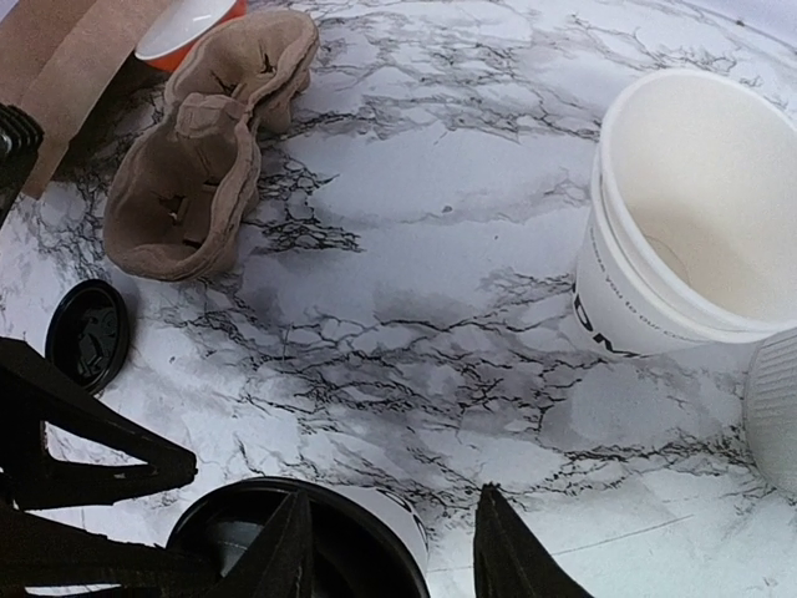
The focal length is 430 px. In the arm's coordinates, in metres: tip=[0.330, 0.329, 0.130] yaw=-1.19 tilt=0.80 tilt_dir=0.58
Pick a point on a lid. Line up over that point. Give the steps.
Lid: pixel (87, 345)
Where the gripper would land: (439, 472)
Error right in the image ≈ -0.257 m
Error up in the image ≈ 0.073 m
Image right, in the arm's axes = (cos(yaw), sin(yaw)) = (cos(-1.19), sin(-1.19)) = (0.372, -0.928)
Image up, in the arm's axes = (-sin(yaw), cos(yaw)) = (0.928, 0.372)
Move = error right · image right + error up · image up = -0.257 · (0.372, -0.928) + 0.073 · (0.928, 0.372) = (-0.028, 0.266) m
Target = tip + move = (0.330, 0.329) + (-0.028, 0.266) = (0.302, 0.595) m
Distance to move = √((-0.028)² + 0.266²) = 0.267 m
Lined up before the move (within 0.02 m)? 0.267 ≥ 0.02, so no
